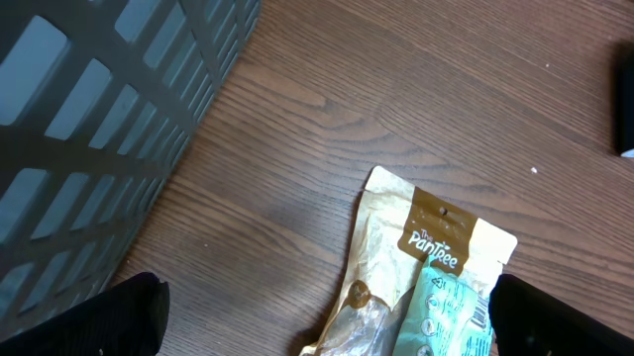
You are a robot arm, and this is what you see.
[INFO] the teal packet @ (x=446, y=327) left-right relation to gripper: right
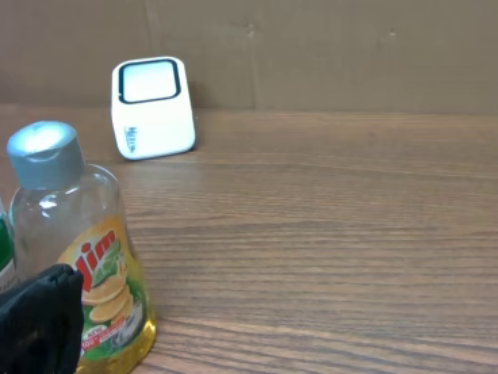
[INFO] the bottle @ (x=66, y=218) left-right relation to gripper: left
